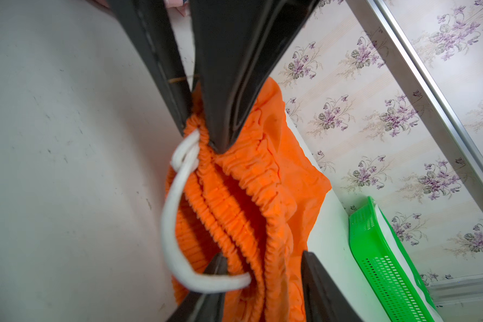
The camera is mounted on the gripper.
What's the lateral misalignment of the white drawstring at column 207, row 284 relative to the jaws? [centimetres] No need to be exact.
Left by 2 cm.

